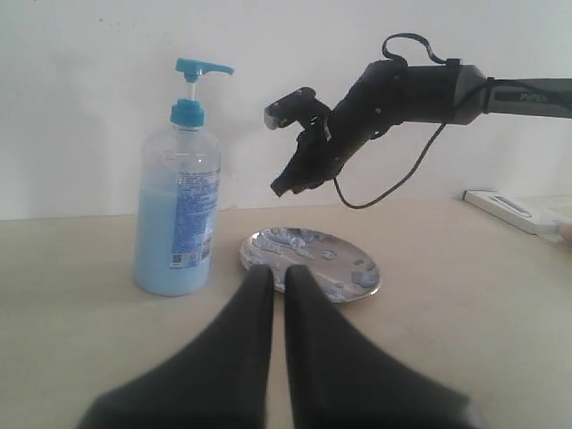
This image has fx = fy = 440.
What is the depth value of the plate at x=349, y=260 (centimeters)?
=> Approximately 65.3 centimeters.
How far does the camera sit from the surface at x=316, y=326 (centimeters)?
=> Approximately 8.2 centimeters.
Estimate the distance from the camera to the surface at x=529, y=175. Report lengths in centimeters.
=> Approximately 121.4 centimeters.
